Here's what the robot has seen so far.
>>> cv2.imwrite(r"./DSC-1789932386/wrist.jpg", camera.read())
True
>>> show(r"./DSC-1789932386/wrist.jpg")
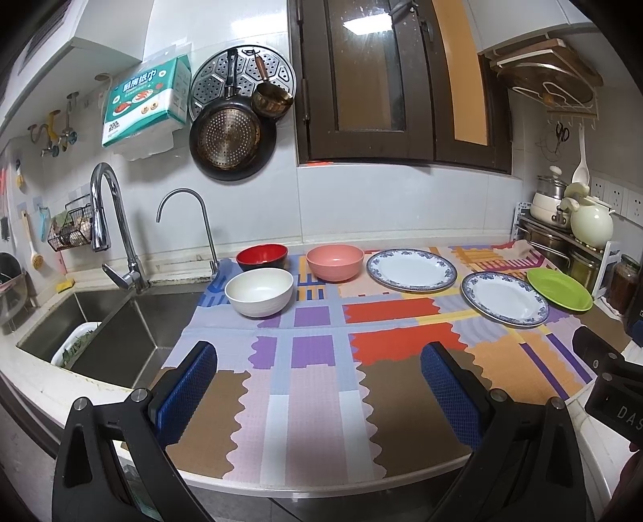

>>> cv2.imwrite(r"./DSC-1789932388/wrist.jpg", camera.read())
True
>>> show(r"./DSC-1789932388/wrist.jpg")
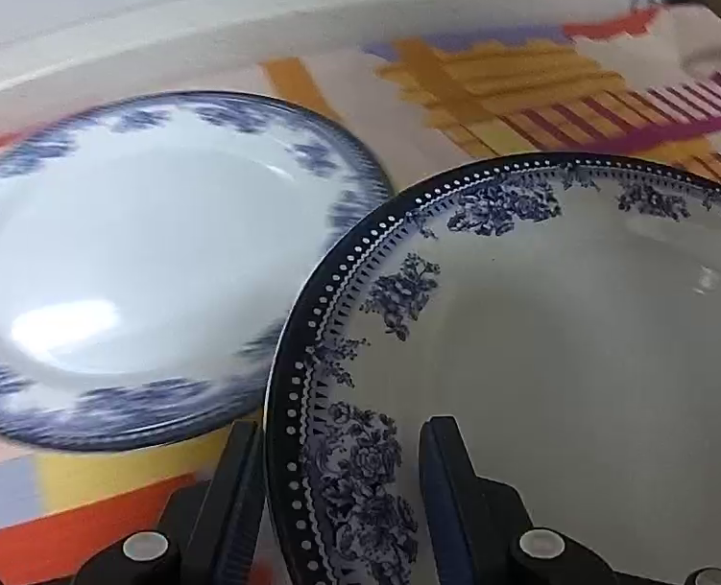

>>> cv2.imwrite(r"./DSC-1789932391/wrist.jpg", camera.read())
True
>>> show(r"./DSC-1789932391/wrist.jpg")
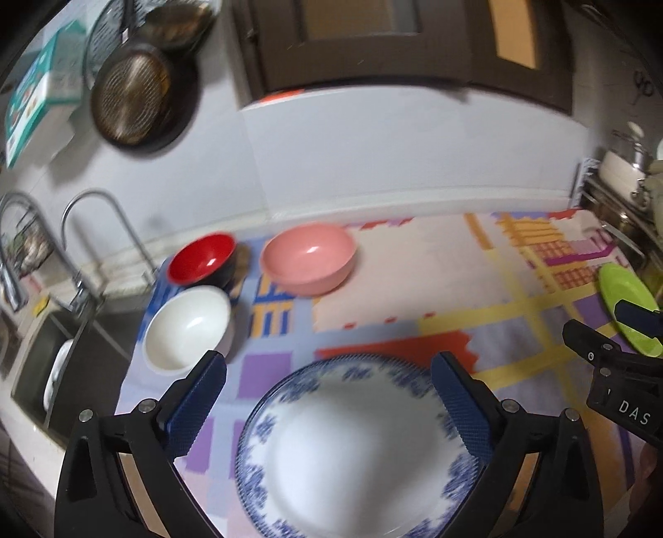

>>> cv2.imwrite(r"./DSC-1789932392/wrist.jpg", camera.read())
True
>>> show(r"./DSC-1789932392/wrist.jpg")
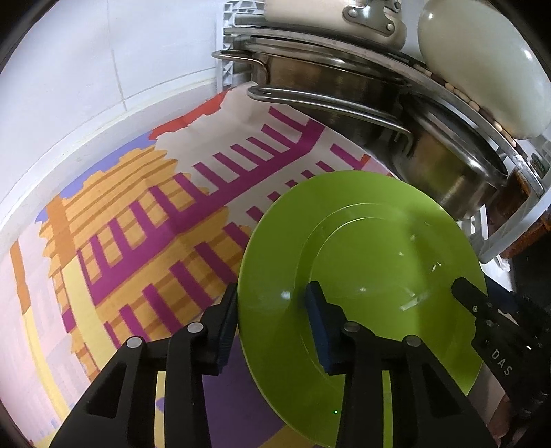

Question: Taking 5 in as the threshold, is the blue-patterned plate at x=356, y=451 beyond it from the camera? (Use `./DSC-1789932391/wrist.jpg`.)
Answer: Yes.

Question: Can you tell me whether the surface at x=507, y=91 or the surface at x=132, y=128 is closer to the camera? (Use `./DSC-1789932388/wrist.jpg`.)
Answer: surface at x=132, y=128

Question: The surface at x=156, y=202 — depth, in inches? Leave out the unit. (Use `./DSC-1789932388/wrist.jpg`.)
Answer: 9.9

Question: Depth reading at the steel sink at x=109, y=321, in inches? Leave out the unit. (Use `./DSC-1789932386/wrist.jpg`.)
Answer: 17.4

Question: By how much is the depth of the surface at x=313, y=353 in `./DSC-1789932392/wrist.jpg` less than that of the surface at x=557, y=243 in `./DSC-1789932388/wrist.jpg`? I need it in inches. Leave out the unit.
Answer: 3.1

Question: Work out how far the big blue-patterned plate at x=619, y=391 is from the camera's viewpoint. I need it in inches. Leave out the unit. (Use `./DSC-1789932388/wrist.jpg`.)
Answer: 6.0

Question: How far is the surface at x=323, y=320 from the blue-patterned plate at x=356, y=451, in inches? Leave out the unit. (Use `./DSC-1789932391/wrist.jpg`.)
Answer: 6.3

